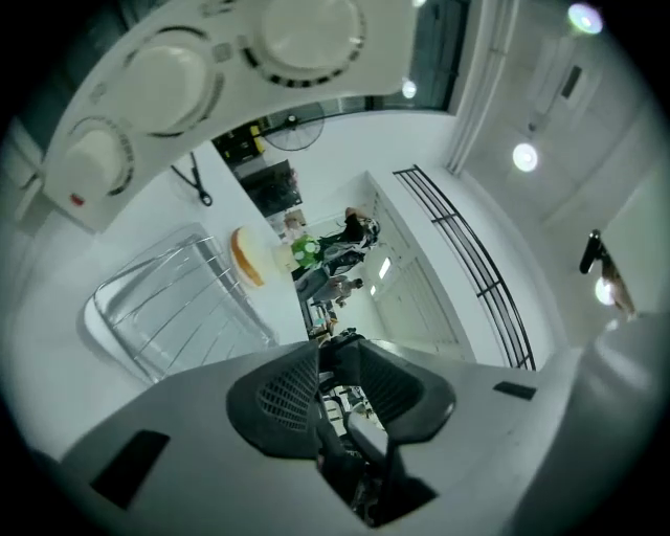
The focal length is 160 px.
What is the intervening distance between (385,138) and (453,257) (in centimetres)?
245.5

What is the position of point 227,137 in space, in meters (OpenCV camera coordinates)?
(-1.428, -1.672, 1.452)

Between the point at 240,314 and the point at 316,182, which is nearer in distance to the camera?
the point at 240,314

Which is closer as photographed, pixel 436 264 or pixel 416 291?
pixel 436 264

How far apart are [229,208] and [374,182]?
3.222m

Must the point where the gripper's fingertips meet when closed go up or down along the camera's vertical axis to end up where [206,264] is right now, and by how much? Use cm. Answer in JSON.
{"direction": "up", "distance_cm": 5.7}

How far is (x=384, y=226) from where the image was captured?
3.860 meters

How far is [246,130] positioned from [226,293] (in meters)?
2.403

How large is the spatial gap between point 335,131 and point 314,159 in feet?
1.987

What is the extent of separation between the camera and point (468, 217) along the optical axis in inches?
104.23

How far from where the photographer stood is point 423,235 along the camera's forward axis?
7.596 feet

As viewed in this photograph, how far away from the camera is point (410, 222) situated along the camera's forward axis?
2423 mm

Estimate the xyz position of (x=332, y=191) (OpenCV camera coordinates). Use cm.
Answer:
(-12.4, -164.1, 323.5)

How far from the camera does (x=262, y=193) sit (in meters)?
2.084

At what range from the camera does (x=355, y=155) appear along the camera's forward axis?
8.641 ft

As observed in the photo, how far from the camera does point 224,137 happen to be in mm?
1435

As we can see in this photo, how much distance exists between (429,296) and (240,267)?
3.239 metres

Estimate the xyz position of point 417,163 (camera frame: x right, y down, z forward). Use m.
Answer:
(1.877, -2.447, 3.141)

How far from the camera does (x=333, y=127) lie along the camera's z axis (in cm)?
206.2

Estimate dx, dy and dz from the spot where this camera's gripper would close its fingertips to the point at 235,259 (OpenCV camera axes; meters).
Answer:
(-0.226, -0.069, 0.190)

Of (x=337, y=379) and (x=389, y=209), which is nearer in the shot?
(x=337, y=379)

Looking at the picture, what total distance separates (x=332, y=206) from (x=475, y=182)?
3.607 m

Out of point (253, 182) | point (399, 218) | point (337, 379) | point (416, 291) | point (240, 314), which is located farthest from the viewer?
point (416, 291)

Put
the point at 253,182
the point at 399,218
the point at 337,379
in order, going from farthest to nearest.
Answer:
the point at 399,218, the point at 253,182, the point at 337,379

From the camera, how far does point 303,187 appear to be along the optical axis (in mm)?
2923

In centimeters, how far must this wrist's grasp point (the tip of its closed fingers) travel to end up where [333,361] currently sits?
133.9

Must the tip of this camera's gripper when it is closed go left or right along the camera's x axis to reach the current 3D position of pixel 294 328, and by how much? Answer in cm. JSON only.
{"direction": "left", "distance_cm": 16.2}
